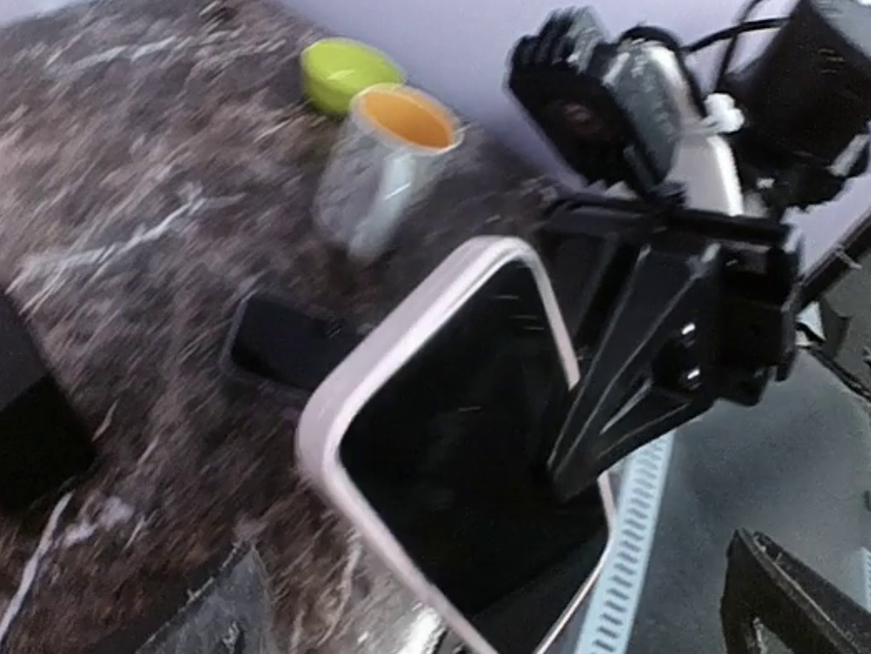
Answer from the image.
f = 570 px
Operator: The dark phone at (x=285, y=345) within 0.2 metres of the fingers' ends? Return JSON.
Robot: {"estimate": false}
